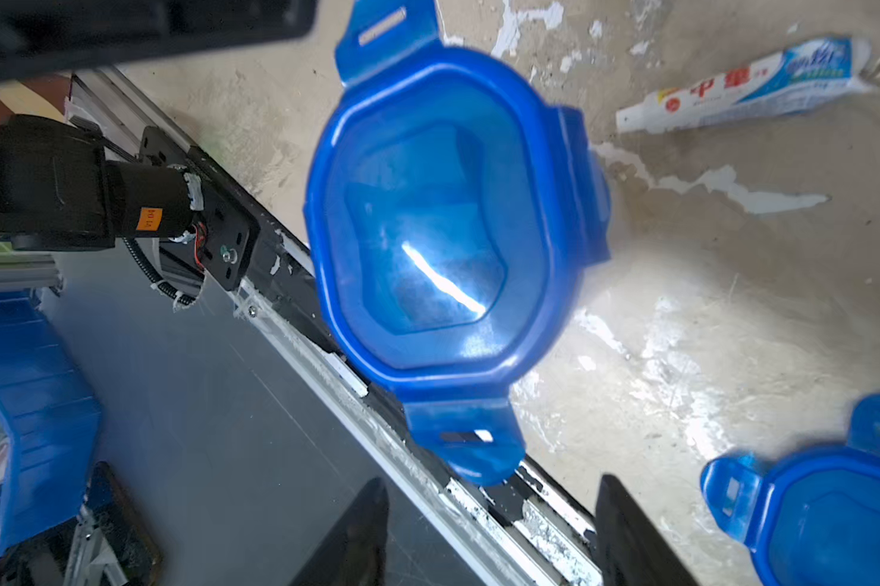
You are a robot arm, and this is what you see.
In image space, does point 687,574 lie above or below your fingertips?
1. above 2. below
2. below

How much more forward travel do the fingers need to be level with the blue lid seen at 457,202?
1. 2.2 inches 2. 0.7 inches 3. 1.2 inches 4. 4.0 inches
3. 1.2 inches

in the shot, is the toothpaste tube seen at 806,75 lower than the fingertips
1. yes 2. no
2. no

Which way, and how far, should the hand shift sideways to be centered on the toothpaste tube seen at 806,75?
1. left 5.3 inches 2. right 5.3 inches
2. right 5.3 inches

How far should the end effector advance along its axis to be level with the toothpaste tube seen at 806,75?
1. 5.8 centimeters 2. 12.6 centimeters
2. 12.6 centimeters

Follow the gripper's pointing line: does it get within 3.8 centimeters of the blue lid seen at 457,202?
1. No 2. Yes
1. No

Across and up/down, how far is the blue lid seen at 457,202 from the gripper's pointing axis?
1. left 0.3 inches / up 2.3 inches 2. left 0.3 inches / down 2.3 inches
1. left 0.3 inches / up 2.3 inches

